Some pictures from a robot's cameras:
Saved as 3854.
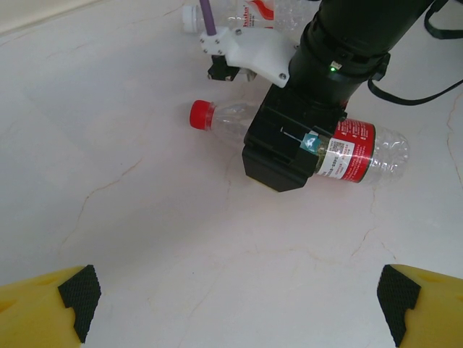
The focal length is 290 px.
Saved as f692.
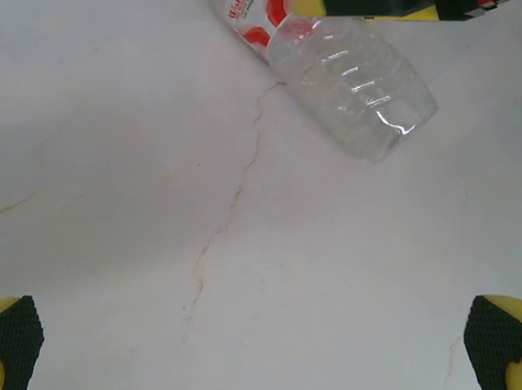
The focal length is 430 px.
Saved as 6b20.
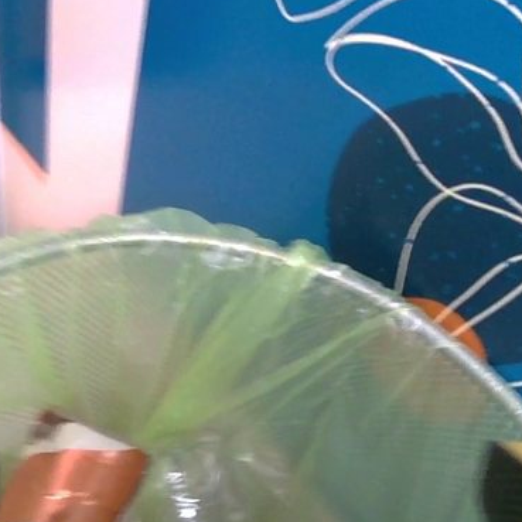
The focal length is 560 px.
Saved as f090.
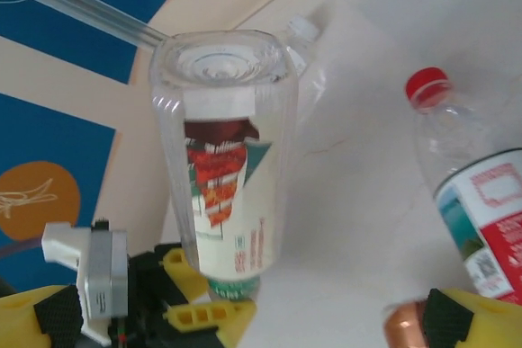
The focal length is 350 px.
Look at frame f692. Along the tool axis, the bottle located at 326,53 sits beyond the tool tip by 24 cm.
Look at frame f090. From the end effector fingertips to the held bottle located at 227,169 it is 6 cm.
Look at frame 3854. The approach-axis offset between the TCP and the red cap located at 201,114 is 23 cm.
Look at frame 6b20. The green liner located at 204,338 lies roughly 16 cm from the fingertips.
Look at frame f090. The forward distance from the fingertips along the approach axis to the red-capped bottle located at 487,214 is 10 cm.
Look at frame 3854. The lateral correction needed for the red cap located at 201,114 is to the left.
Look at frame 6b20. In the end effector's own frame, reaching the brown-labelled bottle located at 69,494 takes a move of 7 cm left, 11 cm down and 9 cm forward.
